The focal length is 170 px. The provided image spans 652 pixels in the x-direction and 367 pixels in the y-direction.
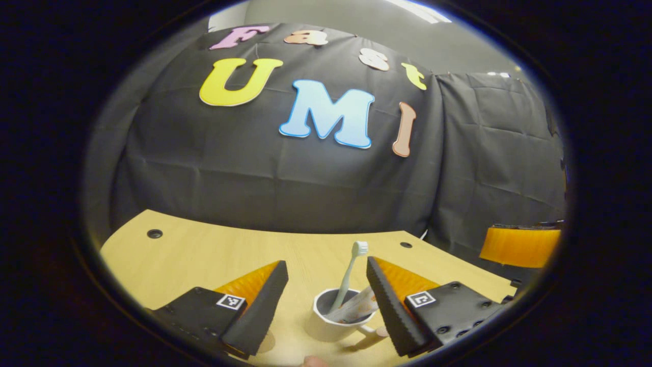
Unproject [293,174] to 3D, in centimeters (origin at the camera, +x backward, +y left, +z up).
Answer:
(-65.1, 14.0, 5.1)

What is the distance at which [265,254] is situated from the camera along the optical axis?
39.6 cm

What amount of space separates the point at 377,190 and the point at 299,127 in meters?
0.50

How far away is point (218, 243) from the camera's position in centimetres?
36.8

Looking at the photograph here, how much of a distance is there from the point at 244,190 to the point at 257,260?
34.3 cm

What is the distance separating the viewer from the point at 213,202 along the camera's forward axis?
545mm

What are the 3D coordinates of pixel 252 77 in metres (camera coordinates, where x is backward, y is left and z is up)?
(-0.548, 0.362, 0.596)

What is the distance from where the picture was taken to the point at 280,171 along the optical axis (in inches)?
24.96

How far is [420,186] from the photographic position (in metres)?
0.87

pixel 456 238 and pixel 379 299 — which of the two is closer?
pixel 379 299

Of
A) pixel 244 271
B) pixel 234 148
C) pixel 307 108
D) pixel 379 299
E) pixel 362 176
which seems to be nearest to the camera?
pixel 379 299

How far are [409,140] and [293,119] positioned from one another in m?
0.65

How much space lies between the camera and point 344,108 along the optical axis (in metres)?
0.69

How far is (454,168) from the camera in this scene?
33.10 inches

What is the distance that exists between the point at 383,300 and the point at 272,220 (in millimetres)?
632

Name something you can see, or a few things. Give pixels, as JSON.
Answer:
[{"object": "white cup", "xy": [333, 321]}]

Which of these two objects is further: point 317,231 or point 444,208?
point 444,208

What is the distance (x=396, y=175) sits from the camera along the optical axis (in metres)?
0.80
